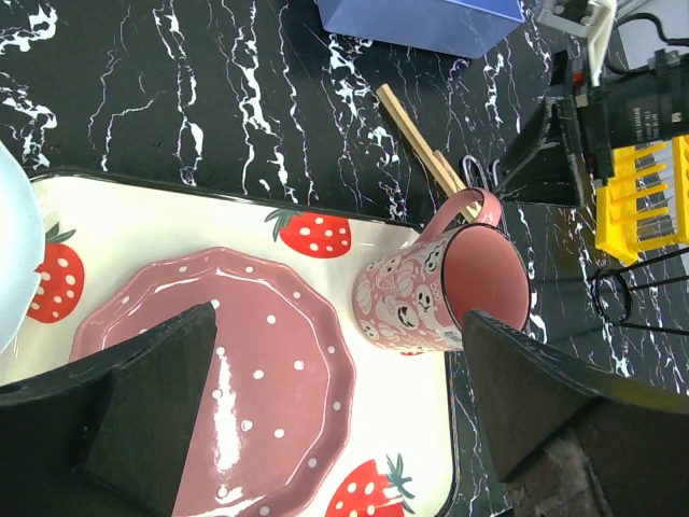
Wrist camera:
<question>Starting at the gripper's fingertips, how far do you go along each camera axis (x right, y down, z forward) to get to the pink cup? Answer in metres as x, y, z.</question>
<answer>(0.048, 0.004, 0.141)</answer>
